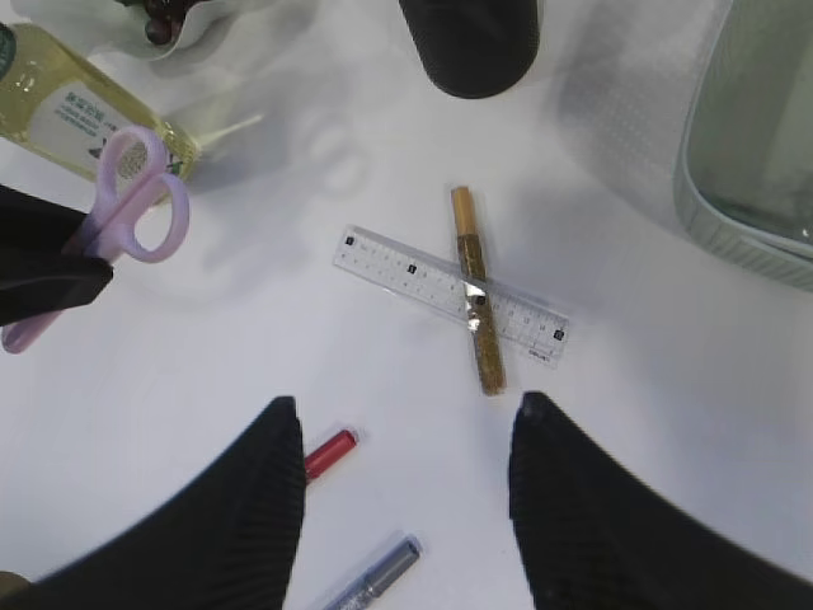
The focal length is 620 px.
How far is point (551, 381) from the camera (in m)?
0.364
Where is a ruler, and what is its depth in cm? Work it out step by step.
Pixel: (408, 272)
Endpoints: (341, 238), (565, 343)
Size in pixels = √((565 − 341)² + (343 − 238)²) = 247 px
True size ≈ 15.9 cm
Distance = focal length × true size / size in pixels = 620 × 15.9 / 247 = 39.9 cm
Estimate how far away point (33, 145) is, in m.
0.352
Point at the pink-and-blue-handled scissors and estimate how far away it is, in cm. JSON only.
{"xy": [106, 235], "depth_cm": 25.7}
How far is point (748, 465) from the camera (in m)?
0.331
